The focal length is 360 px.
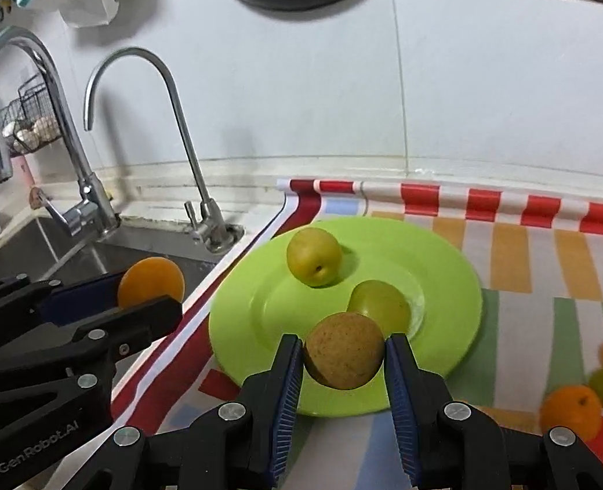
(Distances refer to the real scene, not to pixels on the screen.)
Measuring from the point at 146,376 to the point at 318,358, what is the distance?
21.7 cm

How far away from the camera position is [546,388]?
0.185 meters

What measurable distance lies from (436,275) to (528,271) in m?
0.093

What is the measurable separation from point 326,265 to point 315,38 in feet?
0.801

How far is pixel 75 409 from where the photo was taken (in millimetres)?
81

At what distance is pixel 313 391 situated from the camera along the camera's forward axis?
0.719 ft

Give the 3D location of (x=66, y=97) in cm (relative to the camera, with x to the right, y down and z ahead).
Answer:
(-48.9, -29.7, 57.0)

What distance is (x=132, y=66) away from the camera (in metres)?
0.462

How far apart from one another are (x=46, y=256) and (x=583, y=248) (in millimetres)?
824

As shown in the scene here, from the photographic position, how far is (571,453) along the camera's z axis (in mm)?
50

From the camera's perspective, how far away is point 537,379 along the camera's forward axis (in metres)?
0.193

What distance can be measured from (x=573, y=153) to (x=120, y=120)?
0.666m

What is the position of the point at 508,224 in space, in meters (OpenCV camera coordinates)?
(0.222, -0.023, 0.340)

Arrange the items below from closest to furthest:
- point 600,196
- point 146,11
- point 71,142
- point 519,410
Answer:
point 519,410, point 600,196, point 146,11, point 71,142

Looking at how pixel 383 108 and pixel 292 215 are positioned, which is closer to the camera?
pixel 383 108

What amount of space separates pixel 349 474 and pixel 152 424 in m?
0.148

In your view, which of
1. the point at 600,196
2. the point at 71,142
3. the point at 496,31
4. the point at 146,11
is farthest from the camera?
the point at 71,142

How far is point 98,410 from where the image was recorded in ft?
0.281

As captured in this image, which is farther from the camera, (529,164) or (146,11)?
(146,11)

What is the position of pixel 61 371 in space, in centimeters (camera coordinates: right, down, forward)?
(-8.5, 4.3, 9.8)

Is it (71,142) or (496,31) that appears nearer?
(496,31)

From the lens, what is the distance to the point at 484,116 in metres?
0.312

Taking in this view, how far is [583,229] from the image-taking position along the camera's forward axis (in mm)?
298
